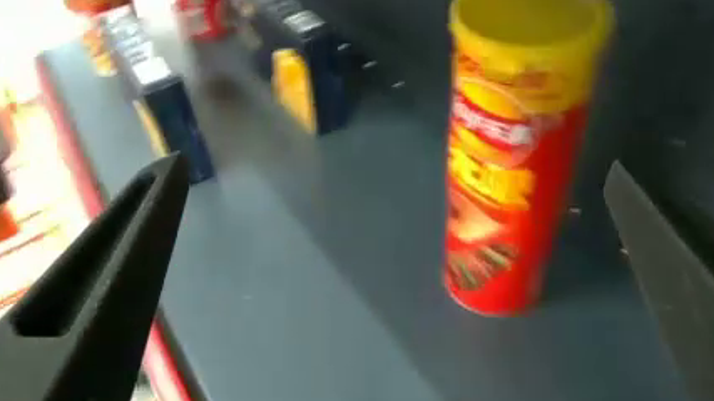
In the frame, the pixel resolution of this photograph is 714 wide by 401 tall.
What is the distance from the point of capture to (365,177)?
1.569 feet

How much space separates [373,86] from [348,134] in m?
0.07

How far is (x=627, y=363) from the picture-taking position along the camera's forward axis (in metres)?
0.35

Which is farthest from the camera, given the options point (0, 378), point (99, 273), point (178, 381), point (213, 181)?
point (213, 181)

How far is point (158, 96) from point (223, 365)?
0.21 metres

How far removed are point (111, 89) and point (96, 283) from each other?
573mm

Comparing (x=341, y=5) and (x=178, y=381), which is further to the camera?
(x=341, y=5)

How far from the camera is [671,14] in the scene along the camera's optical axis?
28.3cm

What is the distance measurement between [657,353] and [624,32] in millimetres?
203

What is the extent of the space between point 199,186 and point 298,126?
0.369 feet

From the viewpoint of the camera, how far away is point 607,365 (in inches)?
13.67

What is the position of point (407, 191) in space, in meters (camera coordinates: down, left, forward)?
(-0.008, -0.042, 0.464)

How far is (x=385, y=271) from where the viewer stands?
410mm

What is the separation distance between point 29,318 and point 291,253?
0.35m

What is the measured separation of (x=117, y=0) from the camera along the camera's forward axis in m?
0.55

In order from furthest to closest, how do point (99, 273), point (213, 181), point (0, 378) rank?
point (213, 181)
point (99, 273)
point (0, 378)

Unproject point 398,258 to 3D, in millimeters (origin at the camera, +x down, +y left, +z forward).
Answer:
(44, -32, 418)

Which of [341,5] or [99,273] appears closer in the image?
[99,273]

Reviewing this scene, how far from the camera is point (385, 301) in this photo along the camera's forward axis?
1.287ft

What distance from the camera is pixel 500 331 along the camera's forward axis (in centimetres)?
37.0

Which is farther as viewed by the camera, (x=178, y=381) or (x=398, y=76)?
(x=398, y=76)

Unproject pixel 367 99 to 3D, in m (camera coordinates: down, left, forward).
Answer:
(-0.102, -0.010, 0.547)

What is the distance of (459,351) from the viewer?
363 mm
